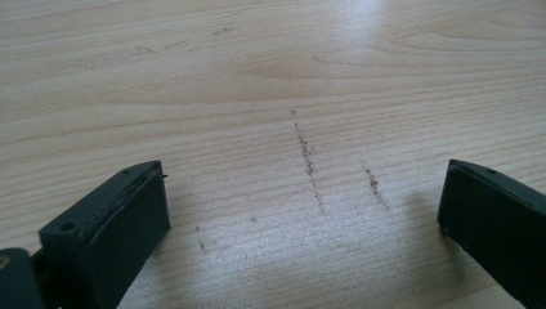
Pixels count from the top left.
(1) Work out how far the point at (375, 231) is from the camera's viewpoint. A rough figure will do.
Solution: 9 centimeters
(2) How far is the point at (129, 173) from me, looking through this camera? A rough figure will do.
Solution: 7 centimeters
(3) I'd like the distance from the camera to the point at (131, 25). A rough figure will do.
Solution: 14 centimeters
